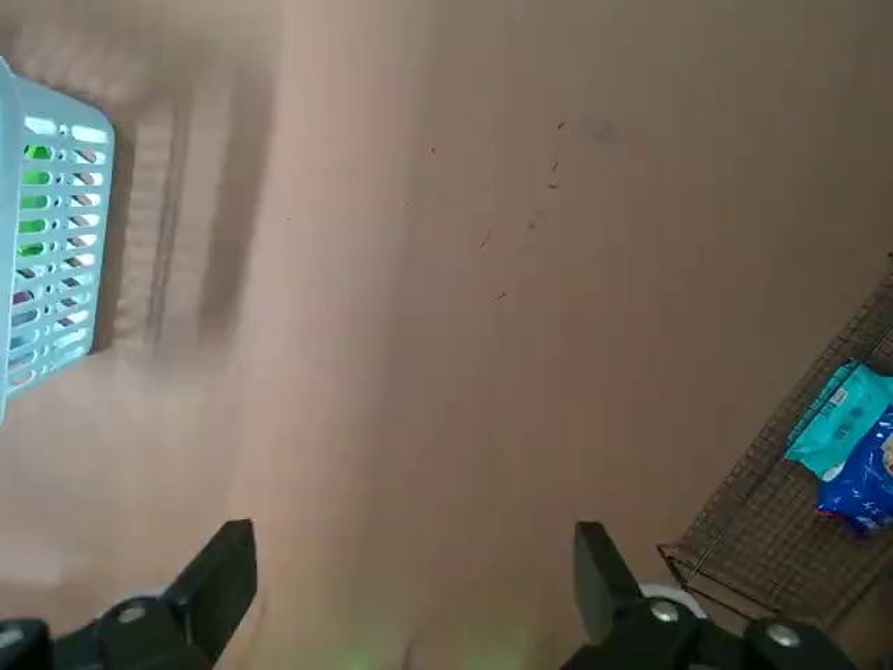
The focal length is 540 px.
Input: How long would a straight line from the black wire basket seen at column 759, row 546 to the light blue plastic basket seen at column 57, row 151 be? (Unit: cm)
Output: 79.0
